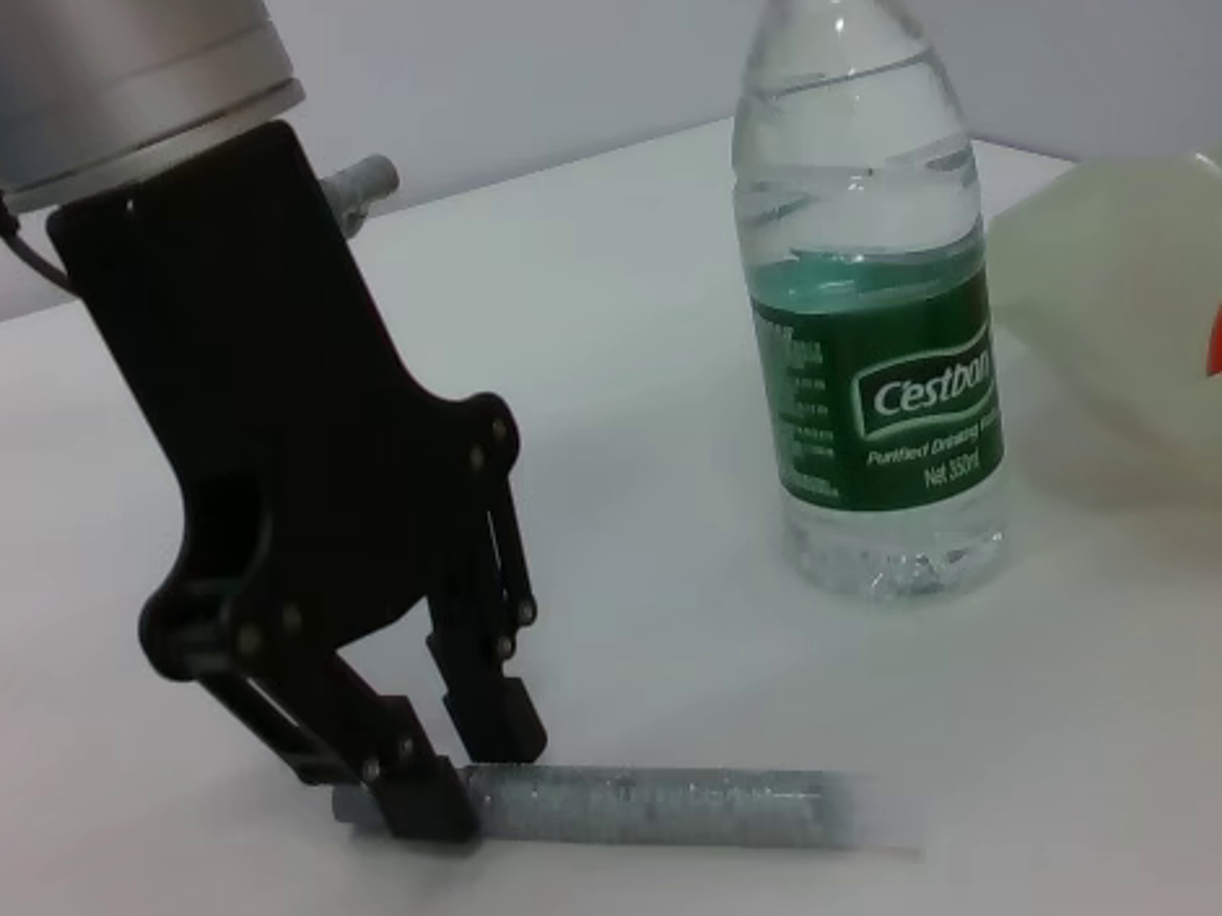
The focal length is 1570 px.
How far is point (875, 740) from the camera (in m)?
0.36
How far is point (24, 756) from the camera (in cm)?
41.5
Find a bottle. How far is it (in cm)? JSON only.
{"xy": [883, 284], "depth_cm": 37.1}
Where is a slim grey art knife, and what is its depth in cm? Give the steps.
Pixel: (647, 808)
Edge pixels: (472, 802), (913, 813)
Span in pixels = √((913 − 472)² + (813 − 802)²) = 441 px
Actual span ≈ 9.9 cm
Depth = focal length × actual span / span in pixels = 1570 × 9.9 / 441 = 35.2 cm
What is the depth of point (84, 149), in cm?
26.3
